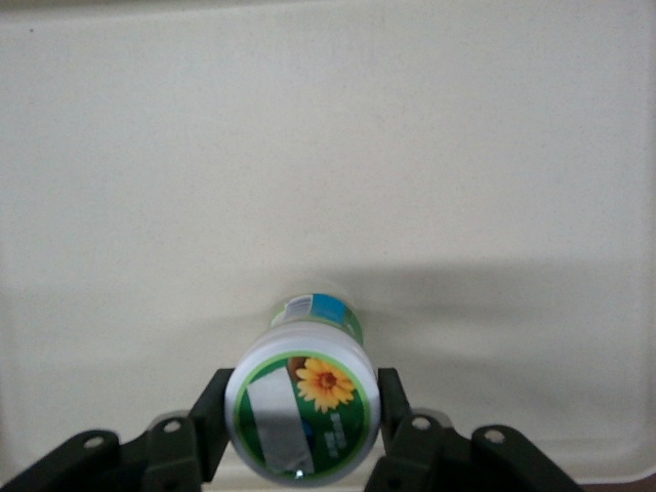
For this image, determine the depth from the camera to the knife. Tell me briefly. I don't see the knife anywhere in the frame.
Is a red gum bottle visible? no
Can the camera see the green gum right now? yes
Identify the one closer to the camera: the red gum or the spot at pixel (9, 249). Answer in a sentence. I can't answer that: there isn't a red gum in the photo.
